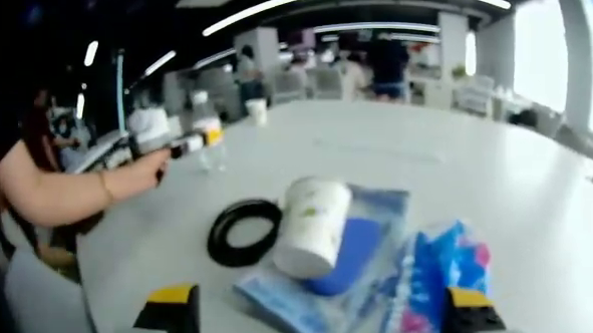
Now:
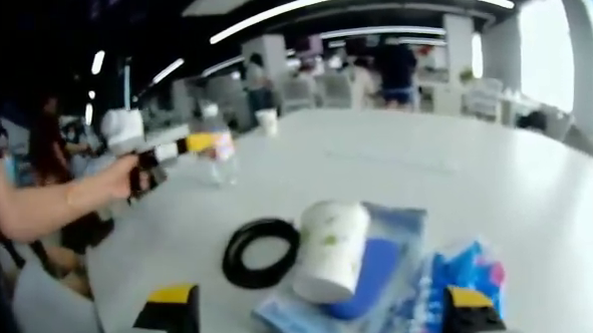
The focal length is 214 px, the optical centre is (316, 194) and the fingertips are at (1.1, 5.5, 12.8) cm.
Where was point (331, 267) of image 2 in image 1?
[310, 238]
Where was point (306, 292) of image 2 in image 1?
[287, 266]
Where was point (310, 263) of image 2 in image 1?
[290, 235]
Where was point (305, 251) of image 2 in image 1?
[285, 224]
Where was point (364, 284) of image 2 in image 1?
[345, 260]
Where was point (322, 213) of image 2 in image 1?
[303, 187]
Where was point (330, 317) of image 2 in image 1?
[312, 293]
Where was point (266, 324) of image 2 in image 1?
[248, 299]
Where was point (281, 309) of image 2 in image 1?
[262, 284]
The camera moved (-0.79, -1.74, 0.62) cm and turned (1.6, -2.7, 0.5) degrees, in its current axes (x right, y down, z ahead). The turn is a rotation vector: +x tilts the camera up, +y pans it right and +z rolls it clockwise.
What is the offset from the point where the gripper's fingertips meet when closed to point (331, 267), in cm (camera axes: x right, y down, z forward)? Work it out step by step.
Same point in image 1: (310, 238)
Lens distortion: too large to triangulate
Estimated depth ≈ 15.8 cm
Right of the camera ≈ 1.2 cm
Down from the camera ≈ 5.6 cm
Offset = (right, down, depth) - fingertips = (1.2, 5.6, 15.8) - (1.1, 5.5, 12.8) = (0.1, 0.1, 3.0) cm
Would the fingertips close on that exact spot? no
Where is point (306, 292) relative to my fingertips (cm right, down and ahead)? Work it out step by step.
Same point in image 1: (287, 266)
Lens distortion: too large to triangulate
Estimated depth ≈ 17.3 cm
Right of the camera ≈ -0.9 cm
Down from the camera ≈ 8.6 cm
Offset = (right, down, depth) - fingertips = (-0.9, 8.6, 17.3) - (1.1, 5.5, 12.8) = (-2.0, 3.1, 4.5) cm
Would the fingertips close on that exact spot? no
